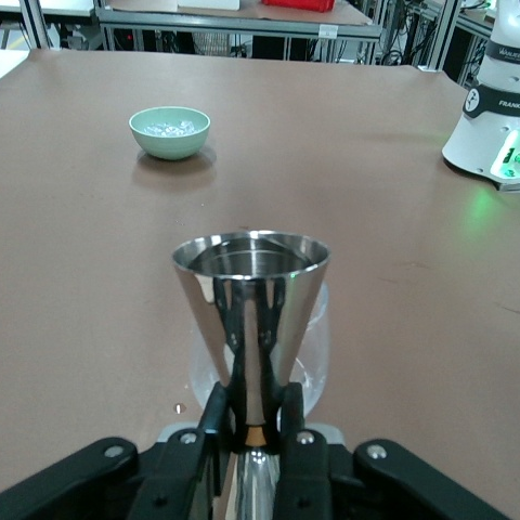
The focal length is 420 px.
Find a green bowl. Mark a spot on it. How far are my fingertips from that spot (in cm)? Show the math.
Where the fingertips would meet: at (256, 423), depth ≈ 16.4 cm
Green bowl: at (169, 132), depth ≈ 72.6 cm
Forward = object depth − fingertip depth = 72.6 − 16.4 = 56.2 cm
Right of the fingertips ≈ -18.6 cm
Down from the fingertips ≈ -29.1 cm
Distance = √(forward² + right² + down²) = √(56.2² + (-18.6)² + (-29.1)²) = 66.0 cm
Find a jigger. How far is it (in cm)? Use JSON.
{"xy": [251, 282], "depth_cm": 10.0}
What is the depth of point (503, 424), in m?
0.37
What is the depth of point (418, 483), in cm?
9.7
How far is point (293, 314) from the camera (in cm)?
10.8
